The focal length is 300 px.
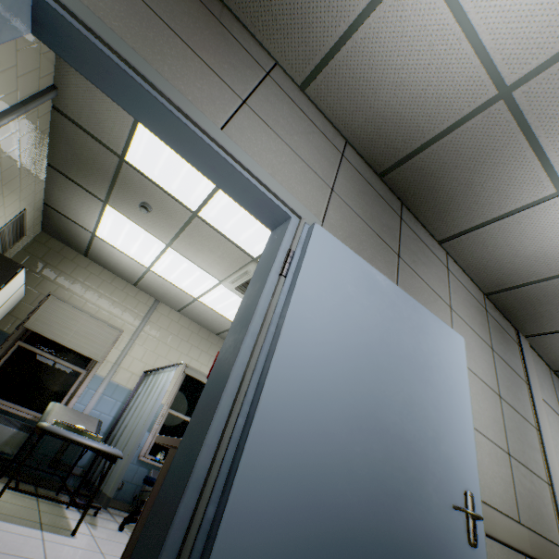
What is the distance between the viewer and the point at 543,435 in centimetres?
310

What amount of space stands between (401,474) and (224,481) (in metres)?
0.84

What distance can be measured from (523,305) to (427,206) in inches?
72.0

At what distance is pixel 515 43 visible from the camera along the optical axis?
71.2 inches

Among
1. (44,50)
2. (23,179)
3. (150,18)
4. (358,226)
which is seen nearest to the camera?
(150,18)

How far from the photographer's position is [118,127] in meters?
3.07

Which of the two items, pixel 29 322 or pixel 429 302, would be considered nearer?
pixel 429 302

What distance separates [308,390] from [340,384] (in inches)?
7.3

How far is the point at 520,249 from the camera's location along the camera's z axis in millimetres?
2885

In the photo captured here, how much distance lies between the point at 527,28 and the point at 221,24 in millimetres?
1869

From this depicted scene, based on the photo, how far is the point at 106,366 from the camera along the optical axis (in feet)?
17.0

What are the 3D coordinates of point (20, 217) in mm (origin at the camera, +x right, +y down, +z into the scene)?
(-3658, -881, 4129)

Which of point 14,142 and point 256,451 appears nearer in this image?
point 256,451

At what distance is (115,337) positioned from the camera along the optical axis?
5365 mm

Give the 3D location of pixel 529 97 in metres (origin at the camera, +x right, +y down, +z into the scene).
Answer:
(1.67, -1.21, 1.99)

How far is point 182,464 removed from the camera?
105 cm

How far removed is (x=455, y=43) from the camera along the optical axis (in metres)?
1.88

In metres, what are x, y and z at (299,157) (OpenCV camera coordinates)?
(0.13, -0.83, 2.01)

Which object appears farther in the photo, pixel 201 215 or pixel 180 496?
pixel 201 215

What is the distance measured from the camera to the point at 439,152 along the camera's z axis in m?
2.41

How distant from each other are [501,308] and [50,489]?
21.5 ft

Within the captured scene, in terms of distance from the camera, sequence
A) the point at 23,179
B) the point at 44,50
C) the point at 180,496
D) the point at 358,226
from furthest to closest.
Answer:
the point at 23,179 → the point at 44,50 → the point at 358,226 → the point at 180,496

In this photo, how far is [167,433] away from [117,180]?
14.9ft
